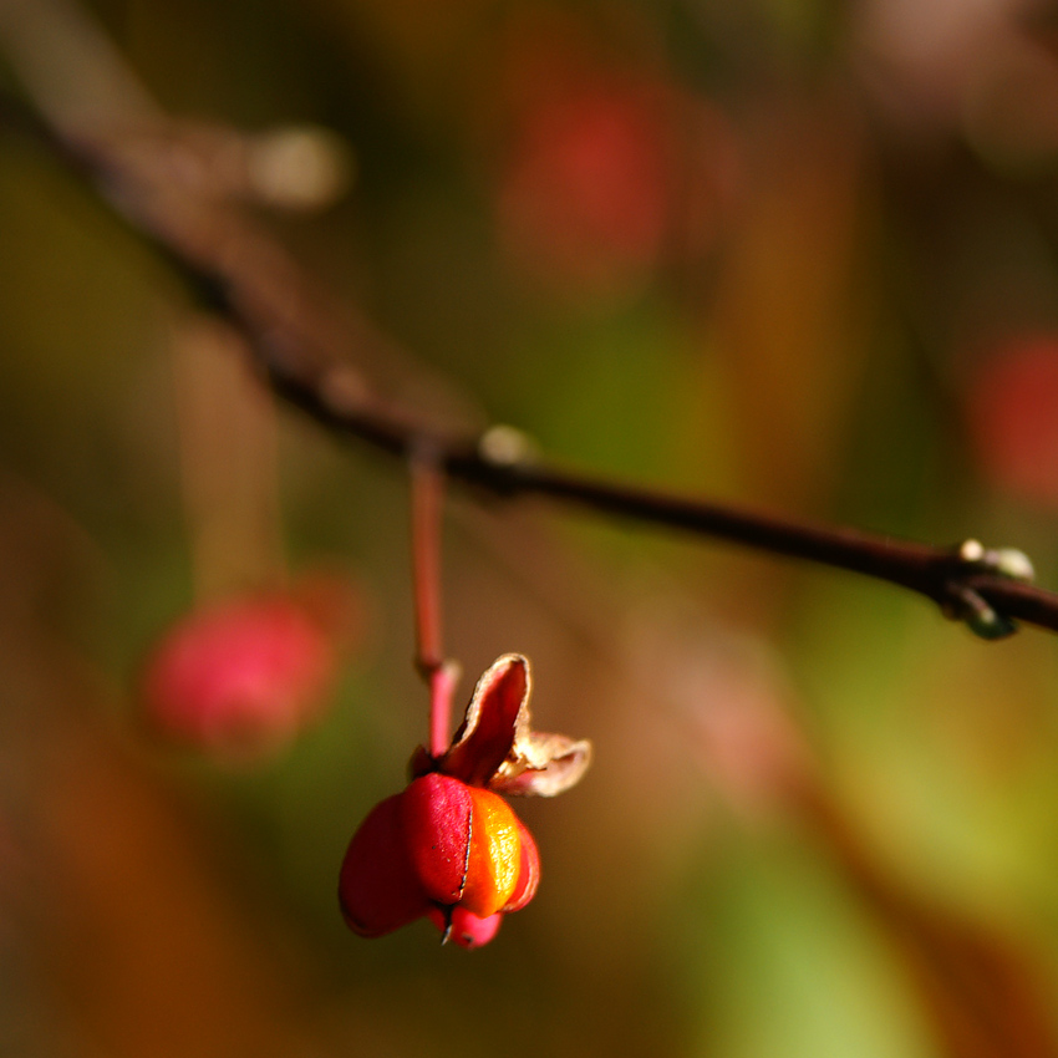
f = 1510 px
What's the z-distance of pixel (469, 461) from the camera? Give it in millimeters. It's roughly 83 millimeters from the lens.
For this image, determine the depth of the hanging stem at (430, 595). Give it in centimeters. 7.7 centimeters, roughly.
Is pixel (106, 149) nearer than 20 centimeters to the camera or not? Yes.
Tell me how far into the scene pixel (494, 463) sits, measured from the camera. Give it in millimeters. I'd say 81 millimeters.
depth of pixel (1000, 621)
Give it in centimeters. 6.5 centimeters, roughly.
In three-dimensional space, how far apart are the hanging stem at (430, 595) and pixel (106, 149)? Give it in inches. I get 2.2 inches.
